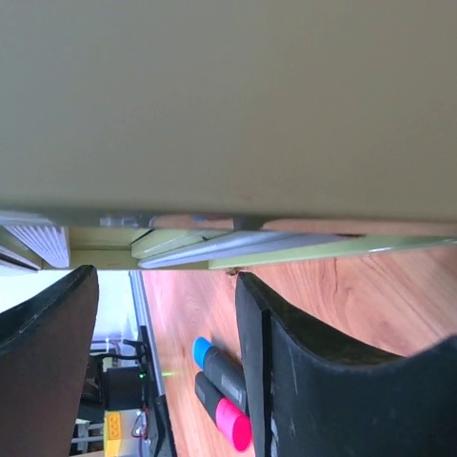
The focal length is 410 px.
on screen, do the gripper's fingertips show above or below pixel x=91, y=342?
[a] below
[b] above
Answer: b
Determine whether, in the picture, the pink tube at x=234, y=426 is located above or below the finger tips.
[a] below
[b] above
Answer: a
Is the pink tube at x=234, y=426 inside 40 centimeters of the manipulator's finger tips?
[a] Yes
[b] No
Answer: a
